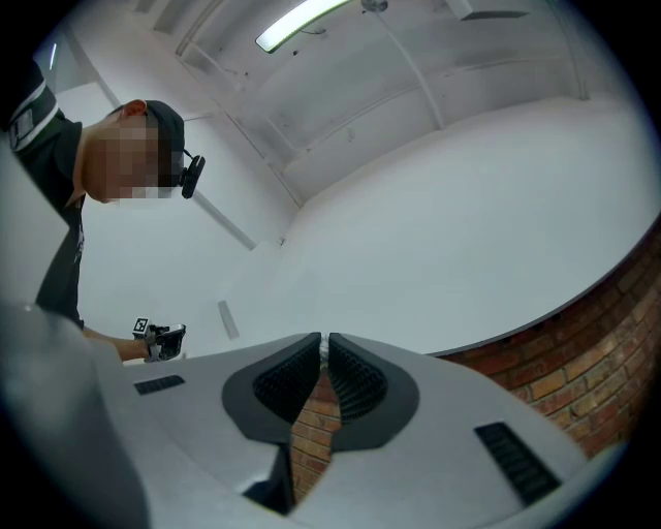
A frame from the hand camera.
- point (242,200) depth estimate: 1.16 meters
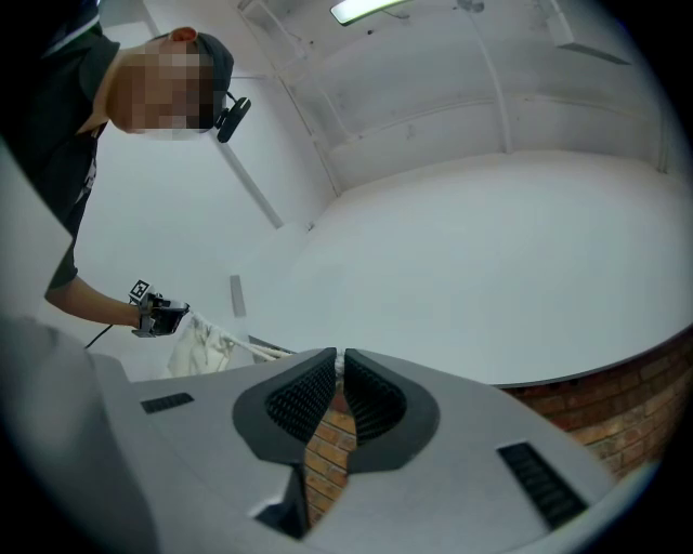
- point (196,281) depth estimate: 0.67 meters
